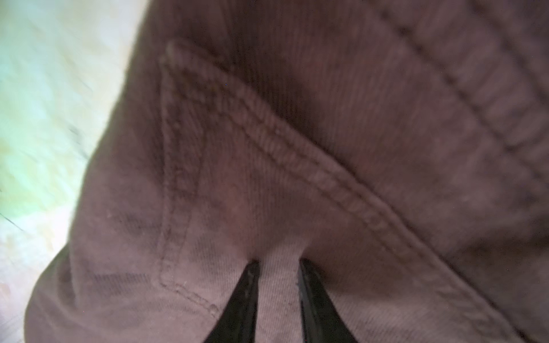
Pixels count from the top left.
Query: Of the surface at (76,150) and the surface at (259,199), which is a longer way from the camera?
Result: the surface at (76,150)
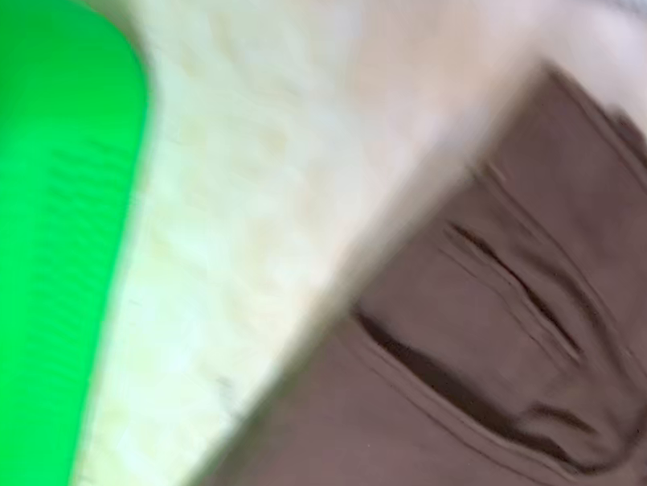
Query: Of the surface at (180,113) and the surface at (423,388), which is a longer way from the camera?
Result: the surface at (180,113)
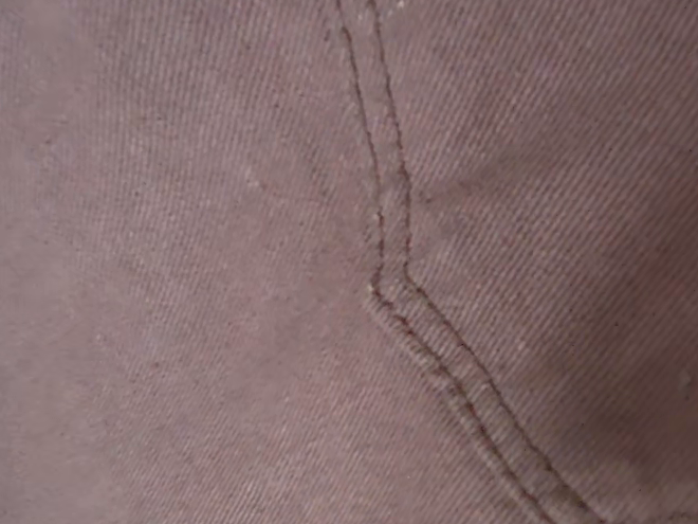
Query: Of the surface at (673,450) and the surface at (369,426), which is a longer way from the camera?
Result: the surface at (369,426)
